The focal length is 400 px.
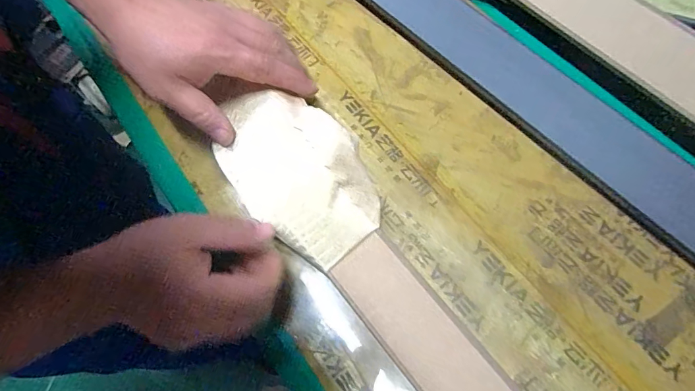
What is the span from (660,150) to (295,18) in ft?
1.26

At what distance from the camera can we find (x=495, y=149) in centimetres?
38.8

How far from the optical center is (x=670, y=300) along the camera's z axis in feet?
1.09

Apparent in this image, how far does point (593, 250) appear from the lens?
0.35 meters

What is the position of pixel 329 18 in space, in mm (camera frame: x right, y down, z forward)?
(-21, -204, 458)

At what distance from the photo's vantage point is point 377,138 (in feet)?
1.30

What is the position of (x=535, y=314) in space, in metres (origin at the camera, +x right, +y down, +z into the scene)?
(0.155, 0.098, 0.331)

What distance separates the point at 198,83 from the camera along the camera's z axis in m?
0.32

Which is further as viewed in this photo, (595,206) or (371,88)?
(371,88)

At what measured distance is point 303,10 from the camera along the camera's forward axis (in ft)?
1.52

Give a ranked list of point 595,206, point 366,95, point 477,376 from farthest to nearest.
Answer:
1. point 366,95
2. point 595,206
3. point 477,376

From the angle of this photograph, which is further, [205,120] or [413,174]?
[413,174]

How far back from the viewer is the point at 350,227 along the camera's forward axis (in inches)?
12.76

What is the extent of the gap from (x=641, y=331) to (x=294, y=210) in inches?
11.64

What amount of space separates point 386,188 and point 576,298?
184 mm

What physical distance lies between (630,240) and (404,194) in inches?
7.82

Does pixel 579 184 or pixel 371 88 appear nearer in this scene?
pixel 579 184

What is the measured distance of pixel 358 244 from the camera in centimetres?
33.0

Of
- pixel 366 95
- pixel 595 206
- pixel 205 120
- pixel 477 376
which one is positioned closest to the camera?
pixel 477 376

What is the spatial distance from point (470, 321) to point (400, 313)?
2.43 inches

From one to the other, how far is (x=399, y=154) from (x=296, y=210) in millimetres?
125

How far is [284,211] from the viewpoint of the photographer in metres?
0.33

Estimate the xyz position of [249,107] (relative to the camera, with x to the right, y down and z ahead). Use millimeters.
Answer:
(-84, -76, 342)
